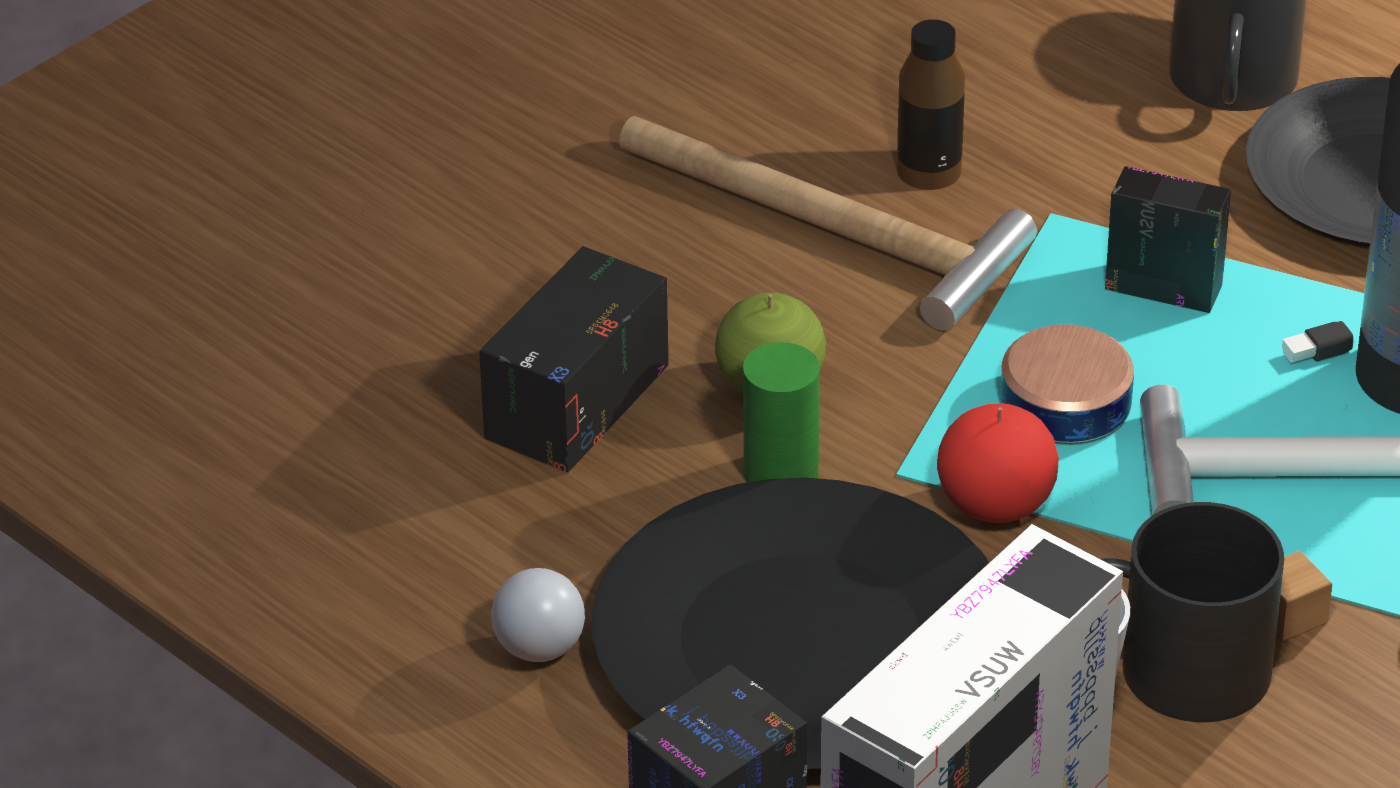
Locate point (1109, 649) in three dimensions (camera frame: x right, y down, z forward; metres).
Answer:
(0.219, 0.137, 2.290)

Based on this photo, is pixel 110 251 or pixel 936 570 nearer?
pixel 936 570

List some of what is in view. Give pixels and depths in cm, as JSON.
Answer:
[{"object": "mug", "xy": [1202, 611], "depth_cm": 249.8}, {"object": "ball", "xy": [538, 615], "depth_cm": 256.4}]

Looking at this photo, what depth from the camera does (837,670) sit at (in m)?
2.588

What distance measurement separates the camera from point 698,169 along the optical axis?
2937 mm

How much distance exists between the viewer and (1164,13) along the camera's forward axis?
3.098m

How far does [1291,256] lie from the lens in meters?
2.888

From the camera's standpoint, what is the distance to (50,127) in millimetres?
3010

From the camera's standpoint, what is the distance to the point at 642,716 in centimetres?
253.8

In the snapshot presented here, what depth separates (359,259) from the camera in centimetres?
289.6

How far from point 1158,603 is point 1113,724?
91 millimetres

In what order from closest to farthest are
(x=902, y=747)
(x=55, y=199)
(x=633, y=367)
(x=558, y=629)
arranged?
1. (x=902, y=747)
2. (x=558, y=629)
3. (x=633, y=367)
4. (x=55, y=199)

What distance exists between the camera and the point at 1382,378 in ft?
9.038

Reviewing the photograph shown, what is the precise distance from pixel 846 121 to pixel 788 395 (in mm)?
403

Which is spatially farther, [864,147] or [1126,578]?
[864,147]

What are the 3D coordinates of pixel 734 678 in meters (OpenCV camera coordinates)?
(0.019, 0.160, 2.411)

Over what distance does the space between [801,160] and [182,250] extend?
1.418 feet

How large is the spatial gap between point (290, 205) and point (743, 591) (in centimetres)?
49.8
